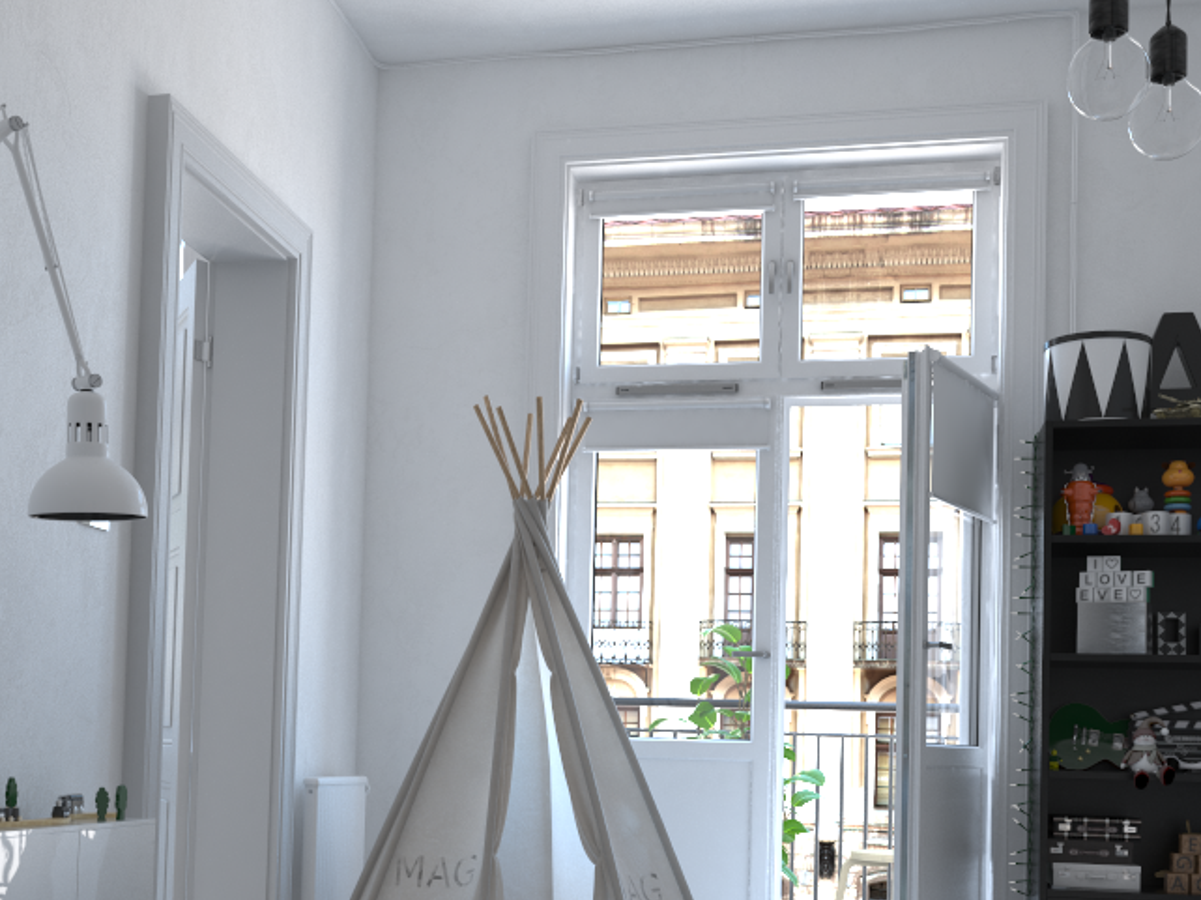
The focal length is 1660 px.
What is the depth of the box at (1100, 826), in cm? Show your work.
Edges: (1050, 827), (1139, 829)
Physical span ≈ 23.4 cm
Apparent span = √((1139 − 1050)² + (829 − 827)²) = 89 px
Depth = focal length × physical span / apparent span = 1660 × 23.4 / 89 = 436.4 cm
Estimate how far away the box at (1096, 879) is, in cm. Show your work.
Edges: (1052, 874), (1140, 878)
Physical span ≈ 23.6 cm
Apparent span = √((1140 − 1052)² + (878 − 874)²) = 88 px
Depth = focal length × physical span / apparent span = 1660 × 23.6 / 88 = 445.2 cm
